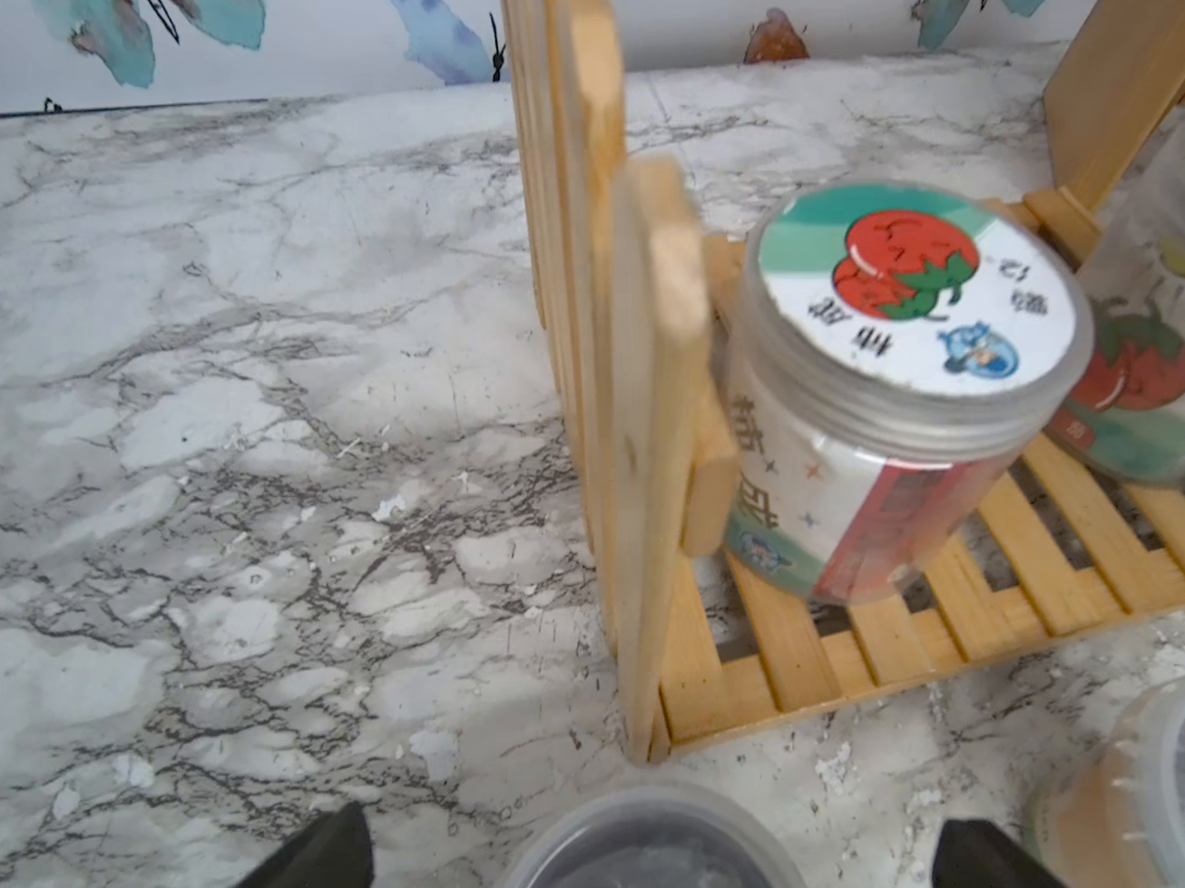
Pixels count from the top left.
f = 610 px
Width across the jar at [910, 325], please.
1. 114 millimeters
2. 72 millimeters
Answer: 2
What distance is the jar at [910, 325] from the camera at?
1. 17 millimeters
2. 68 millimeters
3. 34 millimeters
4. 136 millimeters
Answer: 4
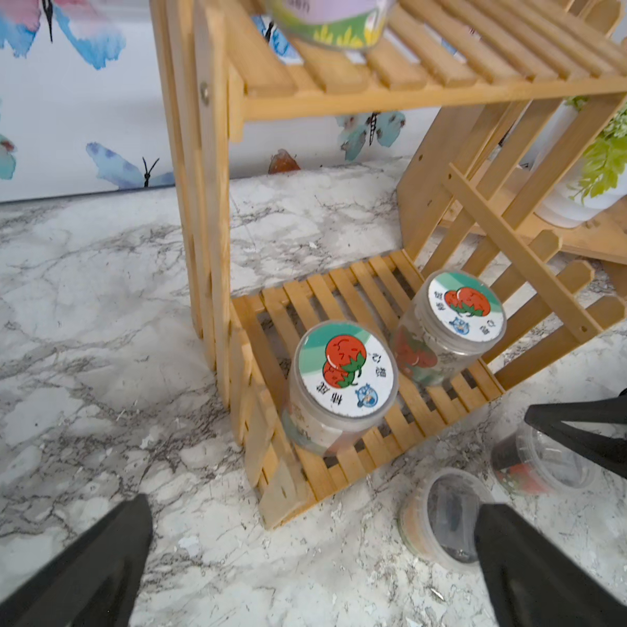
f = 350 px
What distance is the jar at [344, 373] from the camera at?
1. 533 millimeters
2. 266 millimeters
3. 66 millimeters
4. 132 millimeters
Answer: 2
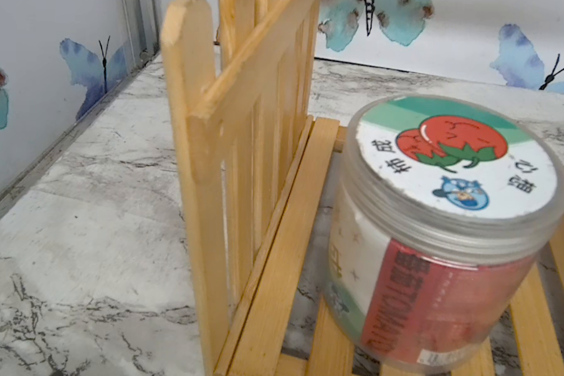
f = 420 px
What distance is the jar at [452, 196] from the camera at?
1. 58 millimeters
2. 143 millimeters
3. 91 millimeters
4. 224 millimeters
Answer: 2
